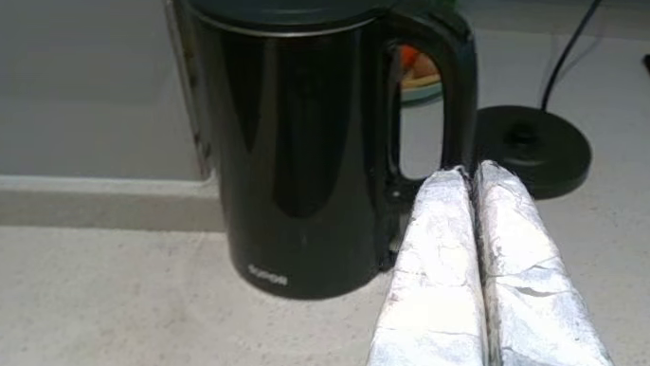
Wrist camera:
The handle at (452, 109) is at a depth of 37.7 cm.
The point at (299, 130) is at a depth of 38.4 cm.
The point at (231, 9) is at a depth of 35.6 cm.
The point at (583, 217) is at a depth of 54.2 cm.
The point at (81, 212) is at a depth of 53.0 cm.
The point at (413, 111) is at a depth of 67.5 cm.
